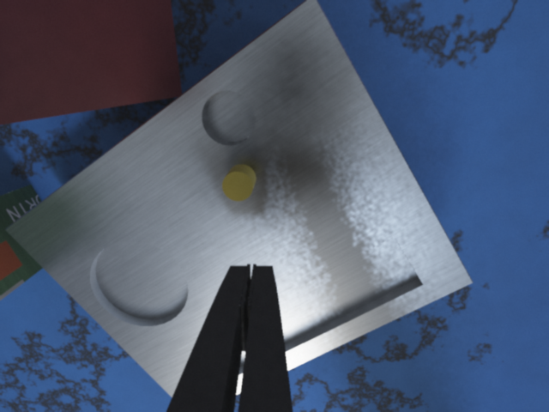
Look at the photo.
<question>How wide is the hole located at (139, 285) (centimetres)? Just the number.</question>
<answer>5.1</answer>
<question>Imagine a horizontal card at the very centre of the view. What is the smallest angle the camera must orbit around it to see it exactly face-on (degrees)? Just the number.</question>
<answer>21</answer>
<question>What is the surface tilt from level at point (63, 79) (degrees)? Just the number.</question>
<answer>90</answer>
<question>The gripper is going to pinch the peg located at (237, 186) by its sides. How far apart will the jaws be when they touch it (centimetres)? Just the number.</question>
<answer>1.3</answer>
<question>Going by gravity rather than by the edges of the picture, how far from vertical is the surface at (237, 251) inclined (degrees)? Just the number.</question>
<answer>90</answer>
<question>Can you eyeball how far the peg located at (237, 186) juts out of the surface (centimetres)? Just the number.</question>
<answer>1.3</answer>
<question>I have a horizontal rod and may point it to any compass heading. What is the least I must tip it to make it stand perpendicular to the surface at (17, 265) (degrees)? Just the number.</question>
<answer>0</answer>
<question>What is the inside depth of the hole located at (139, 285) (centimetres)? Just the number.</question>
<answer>0.6</answer>
